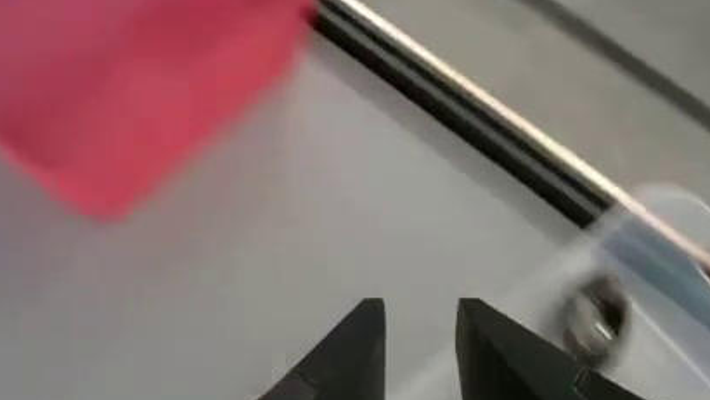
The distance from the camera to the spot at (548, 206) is 0.338 m.
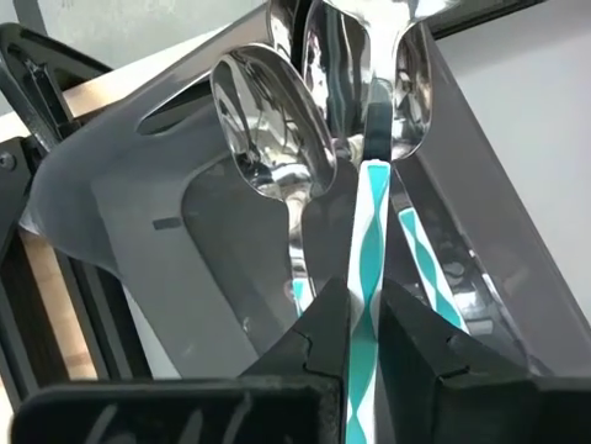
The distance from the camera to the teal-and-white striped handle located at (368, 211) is 0.095 m.
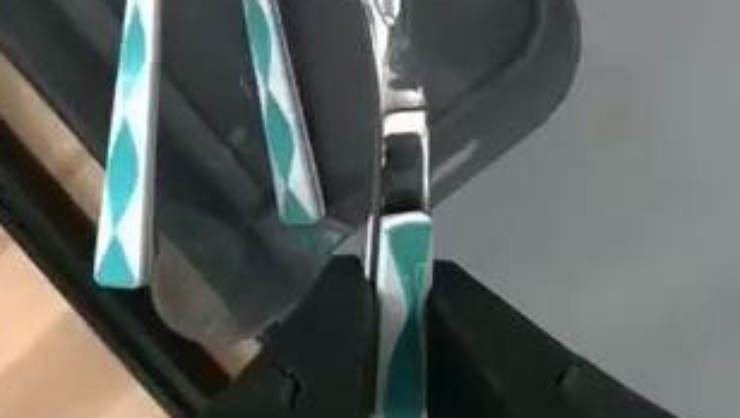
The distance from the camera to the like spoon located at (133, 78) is 0.222 m.
